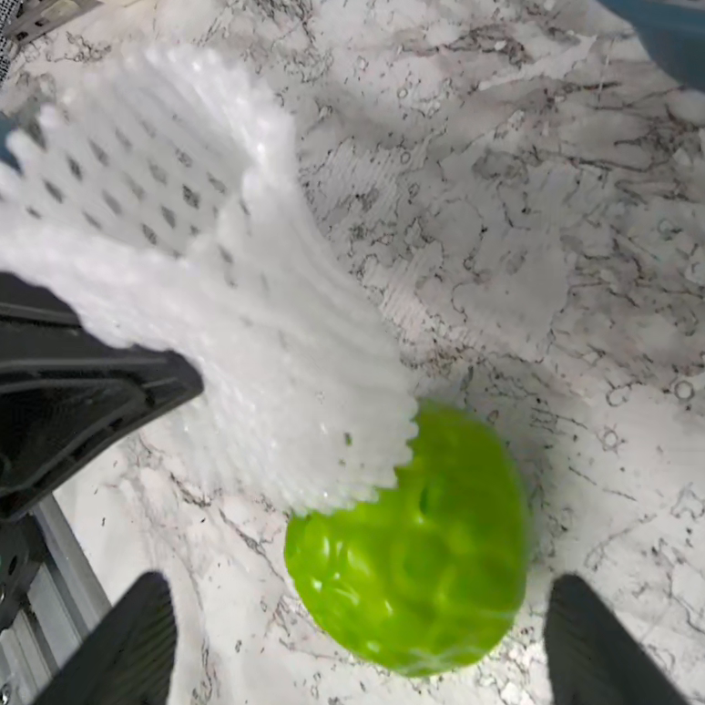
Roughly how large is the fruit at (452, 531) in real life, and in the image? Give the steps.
Real span ≈ 6.8 cm
Opposite edges: (334, 637), (517, 473)
Apparent span = √((517 − 334)² + (637 − 473)²) = 246 px
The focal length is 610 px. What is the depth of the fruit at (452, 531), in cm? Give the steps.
Distance from the camera = focal length × real span / apparent span = 610 × 6.8 / 246 = 16.9 cm
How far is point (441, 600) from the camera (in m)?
0.162
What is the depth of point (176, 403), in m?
0.130
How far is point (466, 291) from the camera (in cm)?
24.6
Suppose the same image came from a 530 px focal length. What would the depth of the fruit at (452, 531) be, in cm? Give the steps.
Distance from the camera = focal length × real span / apparent span = 530 × 6.8 / 246 = 14.7 cm
